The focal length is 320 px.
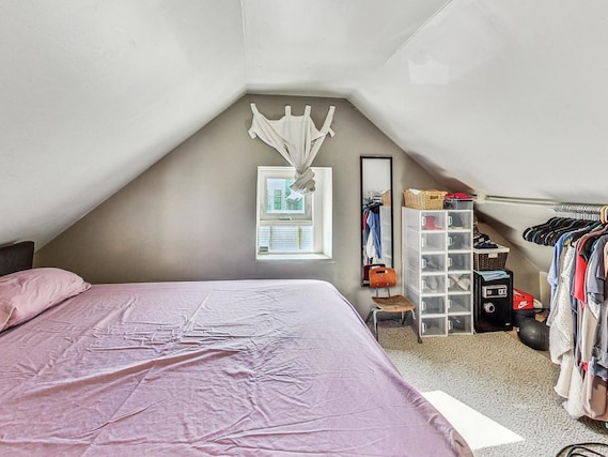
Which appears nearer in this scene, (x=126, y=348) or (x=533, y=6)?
(x=533, y=6)

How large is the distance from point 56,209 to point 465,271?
3543 mm

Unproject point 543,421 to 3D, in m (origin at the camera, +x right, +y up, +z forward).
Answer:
(1.44, -1.16, 1.93)

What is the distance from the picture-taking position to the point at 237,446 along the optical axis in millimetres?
888

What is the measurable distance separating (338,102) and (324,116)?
0.21m

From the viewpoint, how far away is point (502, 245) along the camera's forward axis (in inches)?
139

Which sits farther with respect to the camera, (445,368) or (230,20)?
(445,368)

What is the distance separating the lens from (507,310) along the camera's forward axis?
319cm

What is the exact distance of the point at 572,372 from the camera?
201 centimetres

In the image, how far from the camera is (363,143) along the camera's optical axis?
327 cm

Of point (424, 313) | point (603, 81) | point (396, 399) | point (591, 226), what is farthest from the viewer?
point (424, 313)

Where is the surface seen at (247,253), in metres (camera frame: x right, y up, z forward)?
(-0.57, -0.24, 3.13)

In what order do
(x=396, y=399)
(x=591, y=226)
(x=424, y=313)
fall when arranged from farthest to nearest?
(x=424, y=313) → (x=591, y=226) → (x=396, y=399)

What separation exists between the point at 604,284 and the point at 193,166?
311cm

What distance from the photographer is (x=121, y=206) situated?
2.94 meters

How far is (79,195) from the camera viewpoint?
233 cm

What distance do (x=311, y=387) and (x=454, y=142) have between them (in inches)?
87.0

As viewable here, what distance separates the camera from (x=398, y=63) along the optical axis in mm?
2134

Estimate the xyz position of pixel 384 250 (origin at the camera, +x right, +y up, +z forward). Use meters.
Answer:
(0.85, -0.24, 3.36)

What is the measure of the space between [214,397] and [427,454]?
70 centimetres

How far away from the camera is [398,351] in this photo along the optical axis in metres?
2.80

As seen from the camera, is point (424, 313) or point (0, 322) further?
point (424, 313)

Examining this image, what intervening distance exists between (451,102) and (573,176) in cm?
88
